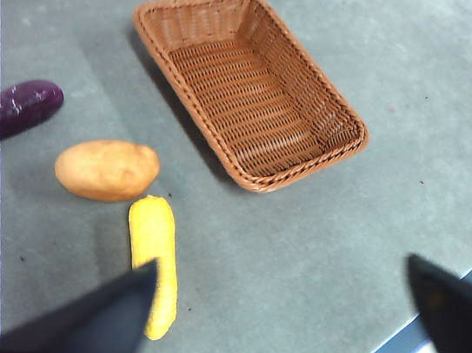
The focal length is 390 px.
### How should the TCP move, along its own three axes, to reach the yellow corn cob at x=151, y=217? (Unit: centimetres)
The gripper should go 12.7cm to the left, 8.6cm down and 22.8cm forward.

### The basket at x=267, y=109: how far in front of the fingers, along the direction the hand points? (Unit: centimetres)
Looks like 42.9cm.

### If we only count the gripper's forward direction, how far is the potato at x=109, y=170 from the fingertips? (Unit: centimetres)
24.0cm ahead.

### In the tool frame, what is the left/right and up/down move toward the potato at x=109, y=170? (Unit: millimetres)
Aligning the claw with the potato at x=109, y=170 in the end effector's frame takes 165mm to the left and 43mm down.

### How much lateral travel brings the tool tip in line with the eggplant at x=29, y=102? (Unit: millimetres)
Probably 263mm to the left.

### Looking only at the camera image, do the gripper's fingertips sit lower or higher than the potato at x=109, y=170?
In the camera image, the gripper's fingertips appear lower than the potato at x=109, y=170.

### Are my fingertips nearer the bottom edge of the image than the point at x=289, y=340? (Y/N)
N.

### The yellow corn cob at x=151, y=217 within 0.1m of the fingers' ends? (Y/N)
N

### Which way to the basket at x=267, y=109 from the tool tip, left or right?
That's left.

